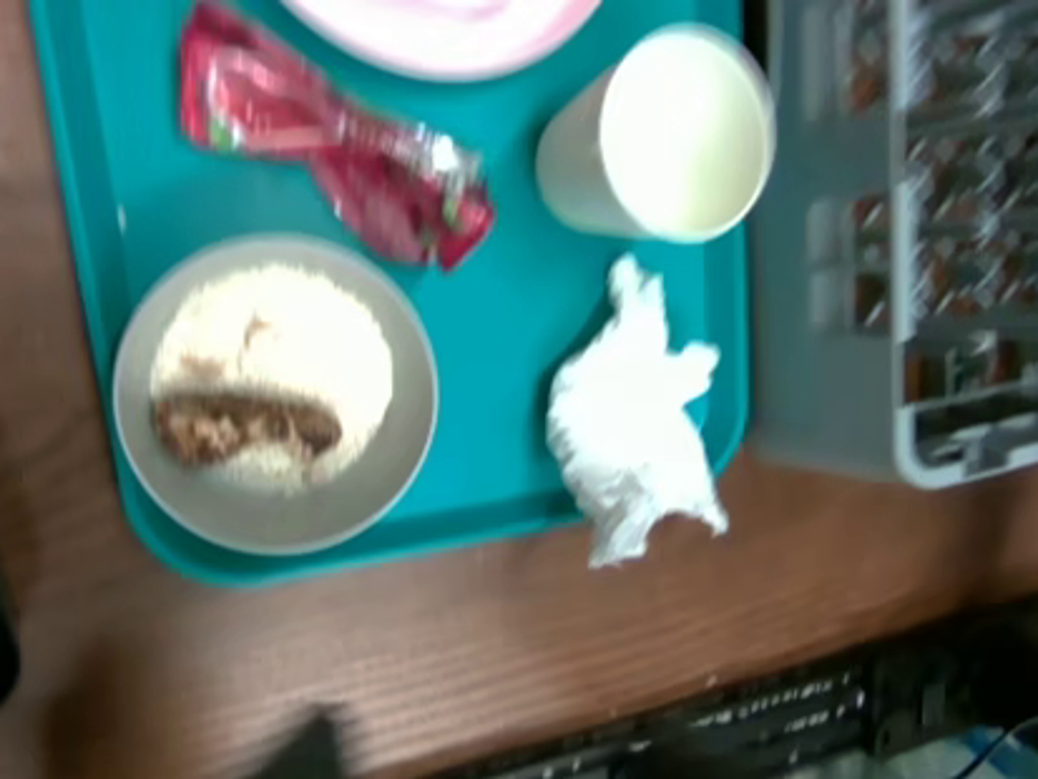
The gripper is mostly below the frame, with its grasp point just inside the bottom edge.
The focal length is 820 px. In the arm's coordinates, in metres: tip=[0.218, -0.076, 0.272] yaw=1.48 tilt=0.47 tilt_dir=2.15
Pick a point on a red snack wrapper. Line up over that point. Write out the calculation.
Red snack wrapper: at (260, 104)
Where the gripper would land: (268, 439)
Offset right in the picture ~ 0.003 m
Offset up in the picture ~ 0.130 m
Picture right, in the arm's axes = (cos(yaw), sin(yaw)) = (cos(1.48), sin(1.48)) = (0.091, 0.996)
Picture up, in the arm's axes = (-sin(yaw), cos(yaw)) = (-0.996, 0.091)
Move = offset right * picture right + offset up * picture up = 0.003 * (0.091, 0.996) + 0.130 * (-0.996, 0.091) = (-0.129, 0.015) m
Target = tip + move = (0.218, -0.076) + (-0.129, 0.015) = (0.089, -0.061) m
Length of the move = sqrt((-0.129)**2 + 0.015**2) = 0.130 m
Lined up before the move (within 0.02 m)? 0.130 >= 0.02, so no
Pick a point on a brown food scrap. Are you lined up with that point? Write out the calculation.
Brown food scrap: at (209, 423)
Where the gripper would land: (268, 439)
Offset right in the picture ~ -0.022 m
Offset up in the picture ~ 0.007 m
Picture right, in the arm's axes = (cos(yaw), sin(yaw)) = (cos(1.48), sin(1.48)) = (0.091, 0.996)
Picture up, in the arm's axes = (-sin(yaw), cos(yaw)) = (-0.996, 0.091)
Move = offset right * picture right + offset up * picture up = -0.022 * (0.091, 0.996) + 0.007 * (-0.996, 0.091) = (-0.009, -0.021) m
Target = tip + move = (0.218, -0.076) + (-0.009, -0.021) = (0.209, -0.097) m
Length of the move = sqrt((-0.009)**2 + (-0.021)**2) = 0.023 m
Lined up (within 0.02 m)? 0.023 >= 0.02, so no
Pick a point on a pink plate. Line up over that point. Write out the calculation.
Pink plate: at (433, 38)
Where the gripper would land: (268, 439)
Offset right in the picture ~ 0.074 m
Offset up in the picture ~ 0.163 m
Picture right, in the arm's axes = (cos(yaw), sin(yaw)) = (cos(1.48), sin(1.48)) = (0.091, 0.996)
Picture up, in the arm's axes = (-sin(yaw), cos(yaw)) = (-0.996, 0.091)
Move = offset right * picture right + offset up * picture up = 0.074 * (0.091, 0.996) + 0.163 * (-0.996, 0.091) = (-0.156, 0.089) m
Target = tip + move = (0.218, -0.076) + (-0.156, 0.089) = (0.062, 0.013) m
Length of the move = sqrt((-0.156)**2 + 0.089**2) = 0.180 m
Lined up before the move (within 0.02 m)? 0.180 >= 0.02, so no
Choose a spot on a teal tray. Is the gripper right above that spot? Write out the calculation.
Teal tray: at (164, 199)
Where the gripper would land: (268, 439)
Offset right in the picture ~ -0.034 m
Offset up in the picture ~ 0.094 m
Picture right, in the arm's axes = (cos(yaw), sin(yaw)) = (cos(1.48), sin(1.48)) = (0.091, 0.996)
Picture up, in the arm's axes = (-sin(yaw), cos(yaw)) = (-0.996, 0.091)
Move = offset right * picture right + offset up * picture up = -0.034 * (0.091, 0.996) + 0.094 * (-0.996, 0.091) = (-0.097, -0.025) m
Target = tip + move = (0.218, -0.076) + (-0.097, -0.025) = (0.121, -0.101) m
Length of the move = sqrt((-0.097)**2 + (-0.025)**2) = 0.100 m
Lined up (within 0.02 m)? 0.100 >= 0.02, so no
